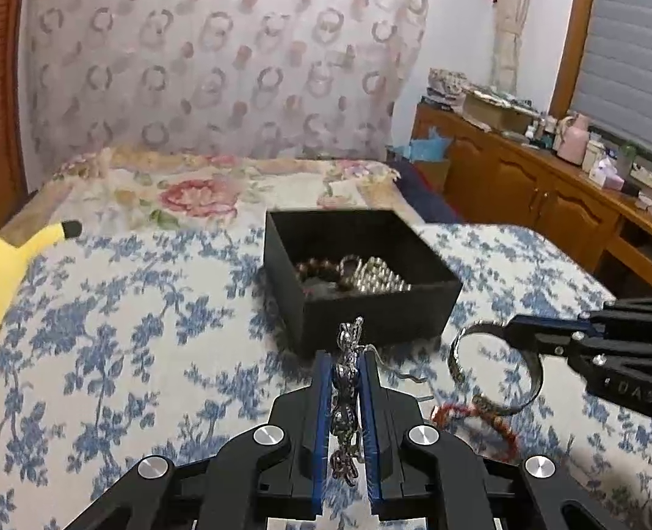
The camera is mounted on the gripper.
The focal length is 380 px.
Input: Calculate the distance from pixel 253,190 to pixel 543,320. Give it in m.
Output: 1.12 m or so.
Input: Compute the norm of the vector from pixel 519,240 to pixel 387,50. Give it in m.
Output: Best guess: 1.91 m.
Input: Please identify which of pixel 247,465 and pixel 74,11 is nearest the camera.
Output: Pixel 247,465 is the nearer one.
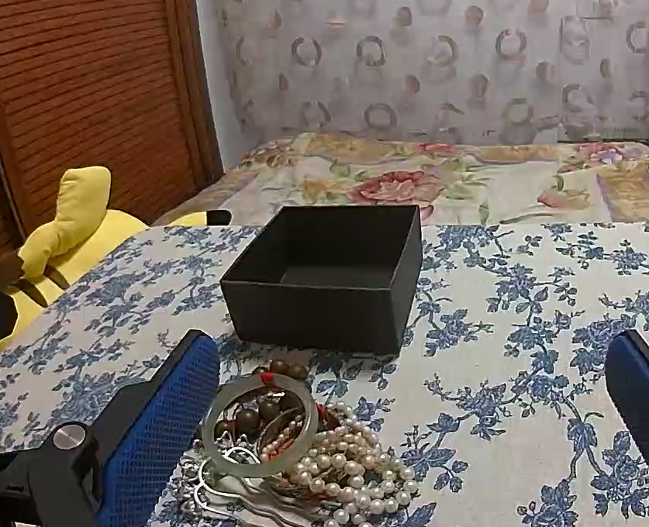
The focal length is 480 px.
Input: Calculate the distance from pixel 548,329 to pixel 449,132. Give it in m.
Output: 2.00 m or so.
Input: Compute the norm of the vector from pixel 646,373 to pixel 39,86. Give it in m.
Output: Best guess: 1.14 m.
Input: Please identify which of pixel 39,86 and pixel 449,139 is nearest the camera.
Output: Pixel 39,86 is the nearer one.
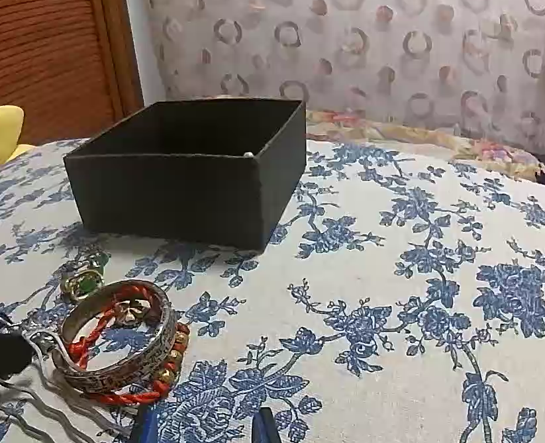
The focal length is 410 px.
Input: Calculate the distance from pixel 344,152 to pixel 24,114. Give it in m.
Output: 0.98 m or so.
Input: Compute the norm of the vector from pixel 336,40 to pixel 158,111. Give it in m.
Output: Best guess: 1.86 m.
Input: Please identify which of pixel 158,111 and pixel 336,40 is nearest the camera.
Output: Pixel 158,111 is the nearer one.
